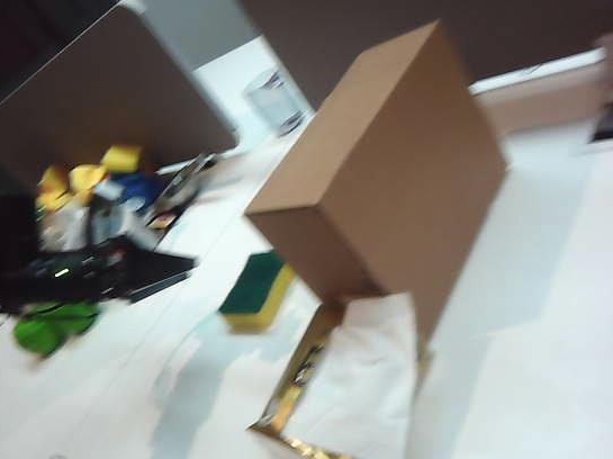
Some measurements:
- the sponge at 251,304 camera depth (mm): 594
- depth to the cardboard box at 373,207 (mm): 390
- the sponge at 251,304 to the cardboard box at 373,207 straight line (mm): 242
